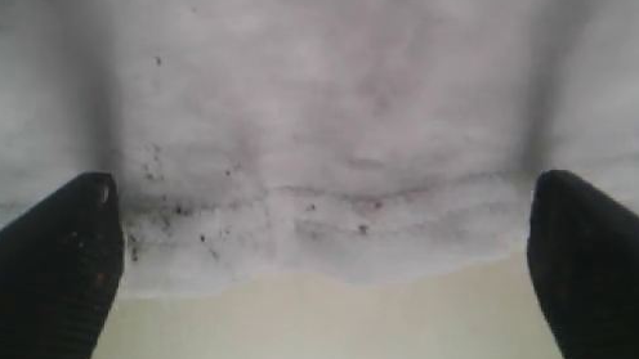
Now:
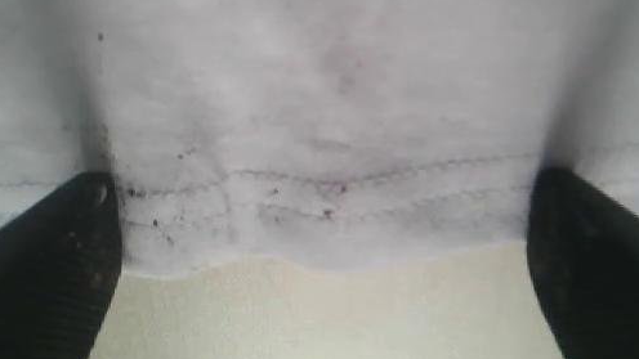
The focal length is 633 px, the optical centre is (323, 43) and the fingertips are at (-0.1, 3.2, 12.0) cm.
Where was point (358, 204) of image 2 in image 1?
[392, 220]
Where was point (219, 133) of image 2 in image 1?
[263, 151]
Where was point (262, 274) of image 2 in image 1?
[297, 291]
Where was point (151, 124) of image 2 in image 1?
[201, 142]
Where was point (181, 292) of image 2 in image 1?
[221, 310]
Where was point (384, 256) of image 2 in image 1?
[414, 268]
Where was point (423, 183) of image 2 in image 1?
[448, 198]
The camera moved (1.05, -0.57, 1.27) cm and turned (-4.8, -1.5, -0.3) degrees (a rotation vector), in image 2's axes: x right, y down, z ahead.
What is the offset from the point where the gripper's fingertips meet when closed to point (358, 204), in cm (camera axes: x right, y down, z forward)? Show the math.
Match in image 1: (392, 220)
Lens distortion: small
With the camera's turn undone = (392, 220) rotated by (4.8, 1.5, 0.3) degrees = (407, 165)
Shift in x = 407 − 358 = 49 px
Pixels from centre = 407 − 323 = 84 px
Depth = (focal length × move right − pixels from centre × move ahead) / shift = (633 × 1.05 − 84 × 1.27) / 49 = (664.65 − 106.68) / 49 = 557.97 / 49 = 11.4 cm
Right of the camera = (x − centre x) × depth / focal length = (358 − 323) × 11.4 / 633 = 0.6 cm
Down from the camera = (y − centre y) × depth / focal length = (204 − 43) × 11.4 / 633 = 2.9 cm
Offset = (right, down, depth) − fingertips = (0.6, 2.9, 11.4) − (-0.1, 3.2, 12.0) = (0.7, -0.3, -0.6) cm
If I closed now, would that point be between the fingertips? yes
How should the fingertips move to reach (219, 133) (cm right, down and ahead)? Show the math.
Match in image 1: (263, 151)
Lens distortion: small
With the camera's turn undone = (263, 151) rotated by (4.8, 1.5, 0.3) degrees = (280, 97)
Shift in x = 280 − 219 = 61 px
Pixels from centre = 280 − 323 = -43 px
Depth = (focal length × move right − pixels from centre × move ahead) / shift = (633 × 1.05 − (-43) × 1.27) / 61 = (664.65 − (-54.61)) / 61 = 719.26 / 61 = 11.8 cm
Right of the camera = (x − centre x) × depth / focal length = (219 − 323) × 11.8 / 633 = -1.9 cm
Down from the camera = (y − centre y) × depth / focal length = (133 − 43) × 11.8 / 633 = 1.7 cm
Offset = (right, down, depth) − fingertips = (-1.9, 1.7, 11.8) − (-0.1, 3.2, 12.0) = (-1.8, -1.5, -0.2) cm
If I closed now, would that point be between the fingertips? maybe
